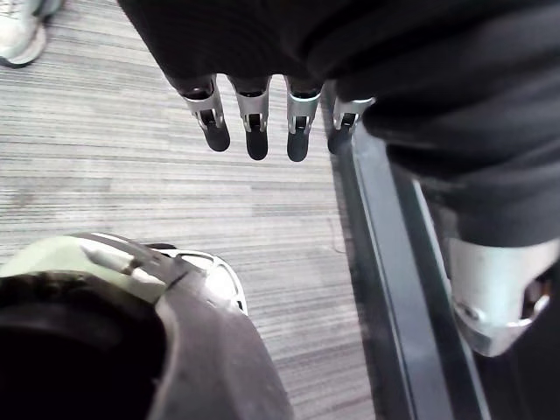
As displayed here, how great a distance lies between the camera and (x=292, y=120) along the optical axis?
0.476ft

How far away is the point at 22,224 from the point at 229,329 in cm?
56.2

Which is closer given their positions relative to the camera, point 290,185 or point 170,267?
point 170,267

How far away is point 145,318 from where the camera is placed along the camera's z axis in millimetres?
165

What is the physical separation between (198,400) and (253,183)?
590 mm

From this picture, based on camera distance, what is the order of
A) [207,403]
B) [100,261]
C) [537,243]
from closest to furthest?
1. [537,243]
2. [207,403]
3. [100,261]

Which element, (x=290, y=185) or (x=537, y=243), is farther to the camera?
(x=290, y=185)

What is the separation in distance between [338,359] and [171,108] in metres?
0.720

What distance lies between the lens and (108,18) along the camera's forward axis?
0.650 m

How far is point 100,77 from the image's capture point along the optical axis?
0.607 m

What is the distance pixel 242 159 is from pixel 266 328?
0.411 meters

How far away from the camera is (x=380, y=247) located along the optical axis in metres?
0.594

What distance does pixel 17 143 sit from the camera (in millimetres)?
518

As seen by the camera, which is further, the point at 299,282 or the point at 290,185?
the point at 290,185

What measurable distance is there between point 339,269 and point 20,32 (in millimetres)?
875

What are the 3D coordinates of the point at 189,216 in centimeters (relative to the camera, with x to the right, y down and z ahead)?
(-22.0, -0.4, 59.8)

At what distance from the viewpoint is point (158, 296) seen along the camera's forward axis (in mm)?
181

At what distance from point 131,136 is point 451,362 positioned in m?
0.858

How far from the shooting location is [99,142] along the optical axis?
22.51 inches

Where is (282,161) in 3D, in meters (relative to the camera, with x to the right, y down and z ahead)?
(-0.013, -0.155, 0.718)

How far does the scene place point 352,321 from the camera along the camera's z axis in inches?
25.95

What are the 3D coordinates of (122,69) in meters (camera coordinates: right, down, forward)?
(-0.392, -0.354, 0.630)

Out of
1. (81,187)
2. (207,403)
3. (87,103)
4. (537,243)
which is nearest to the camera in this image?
(537,243)
